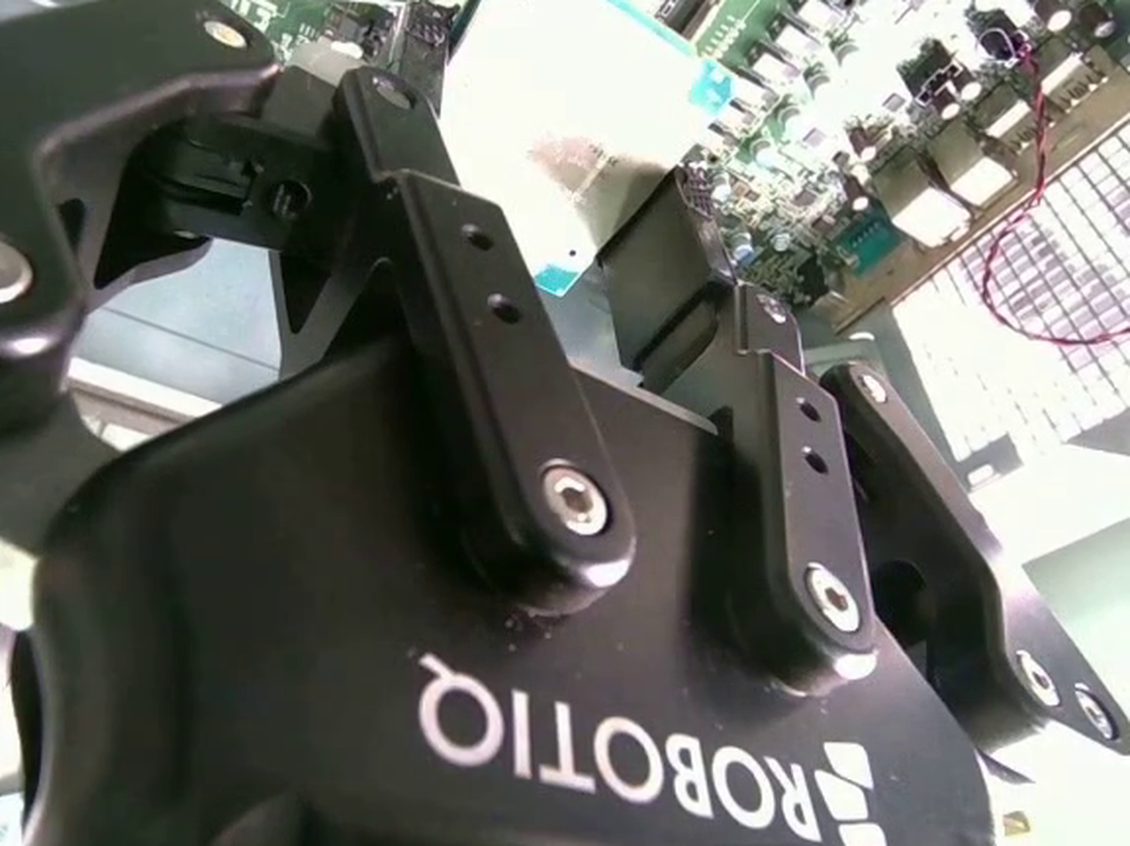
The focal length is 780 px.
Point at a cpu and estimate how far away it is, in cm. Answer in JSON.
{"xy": [553, 124], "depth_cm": 14.6}
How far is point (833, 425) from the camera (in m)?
0.110
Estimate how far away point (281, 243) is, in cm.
12.3
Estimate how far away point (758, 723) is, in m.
0.076
